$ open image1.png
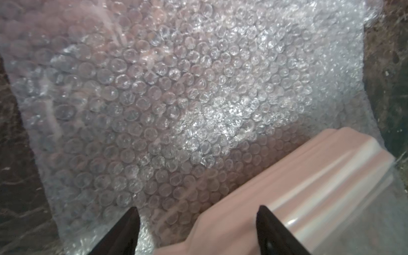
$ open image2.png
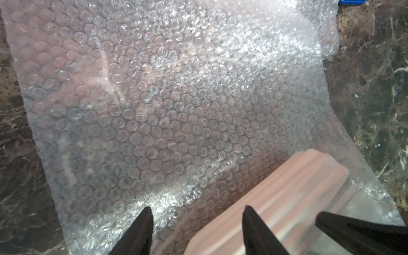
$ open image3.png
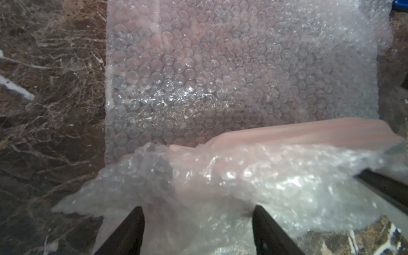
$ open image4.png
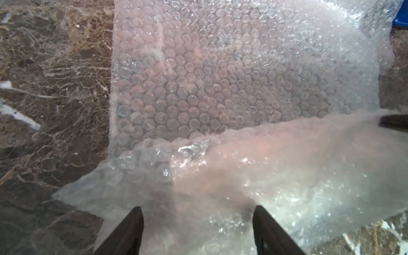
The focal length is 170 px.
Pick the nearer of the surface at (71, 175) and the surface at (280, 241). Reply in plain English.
The nearer one is the surface at (280, 241).
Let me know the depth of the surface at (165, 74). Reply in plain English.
Roughly 15.4 cm from the viewpoint.
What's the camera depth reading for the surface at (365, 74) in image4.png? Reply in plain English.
That's 22.4 cm.
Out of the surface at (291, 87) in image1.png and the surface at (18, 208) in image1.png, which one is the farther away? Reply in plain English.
The surface at (291, 87) in image1.png is further.
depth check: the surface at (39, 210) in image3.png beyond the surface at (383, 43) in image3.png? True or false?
False
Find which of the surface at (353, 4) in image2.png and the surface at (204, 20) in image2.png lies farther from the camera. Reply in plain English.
The surface at (353, 4) in image2.png is the farther one.
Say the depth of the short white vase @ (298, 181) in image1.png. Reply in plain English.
Estimated at 11.6 cm.
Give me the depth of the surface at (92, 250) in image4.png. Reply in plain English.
Maybe 12.4 cm.
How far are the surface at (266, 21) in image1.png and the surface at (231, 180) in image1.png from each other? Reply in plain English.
About 14.0 cm.
